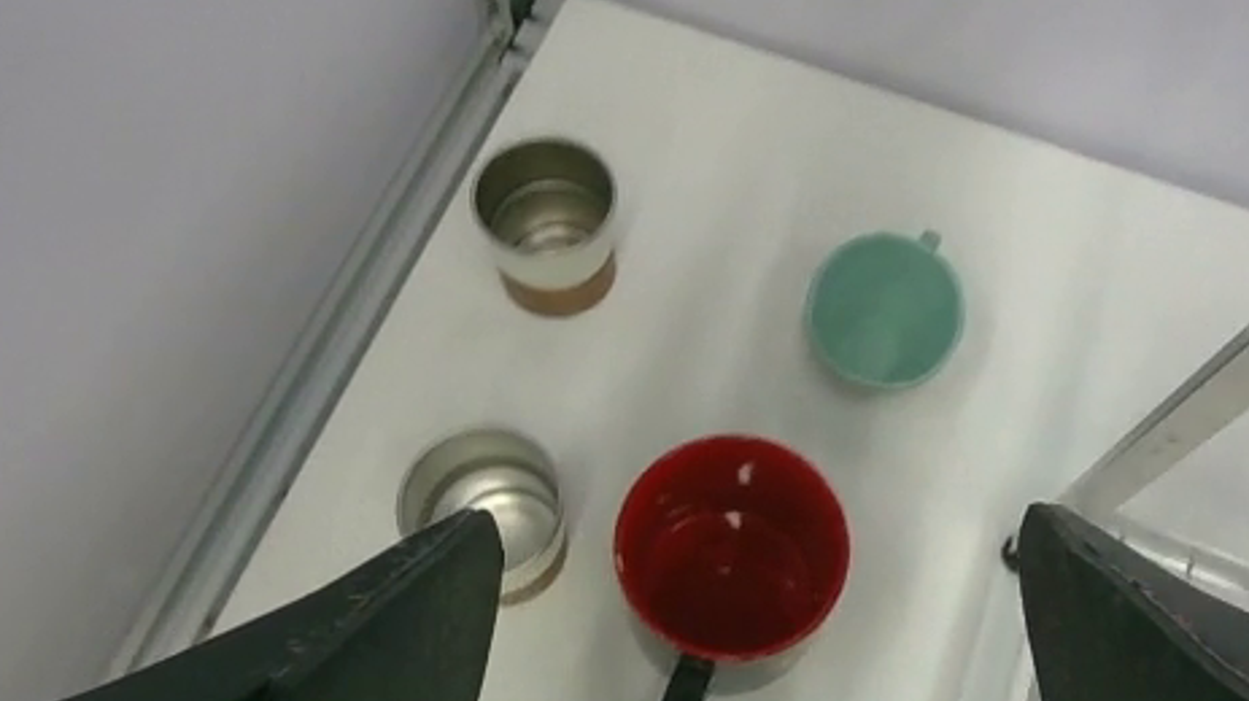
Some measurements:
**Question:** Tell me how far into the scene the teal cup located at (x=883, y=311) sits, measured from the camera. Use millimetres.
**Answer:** approximately 621 millimetres

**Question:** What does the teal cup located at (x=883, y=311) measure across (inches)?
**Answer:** approximately 3.5 inches

